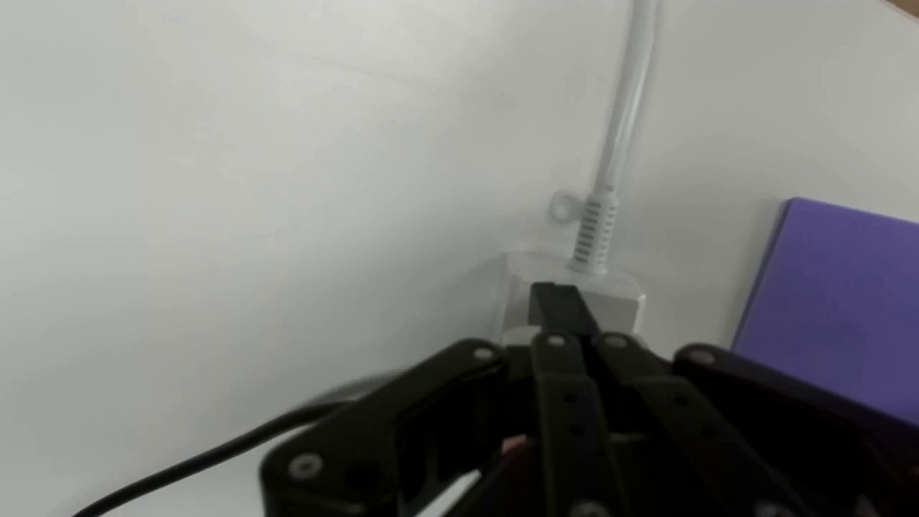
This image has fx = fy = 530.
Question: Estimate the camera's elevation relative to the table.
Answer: 214mm.

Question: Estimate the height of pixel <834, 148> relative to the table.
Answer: 0mm.

